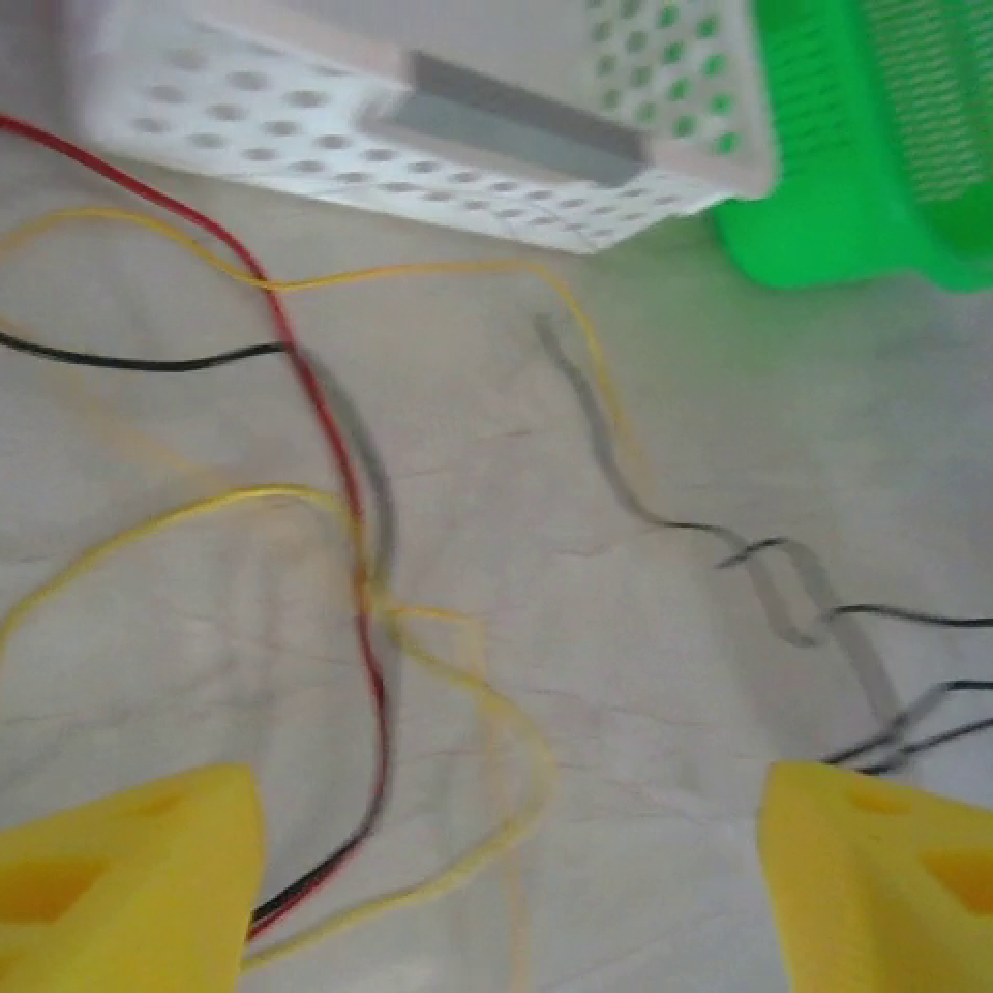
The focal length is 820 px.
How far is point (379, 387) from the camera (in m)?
0.26
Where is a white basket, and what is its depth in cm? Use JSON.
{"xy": [540, 123], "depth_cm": 20.7}
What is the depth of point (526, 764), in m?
0.27
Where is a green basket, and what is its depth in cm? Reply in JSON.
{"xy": [936, 156], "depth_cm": 48.9}
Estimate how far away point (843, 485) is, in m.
0.42
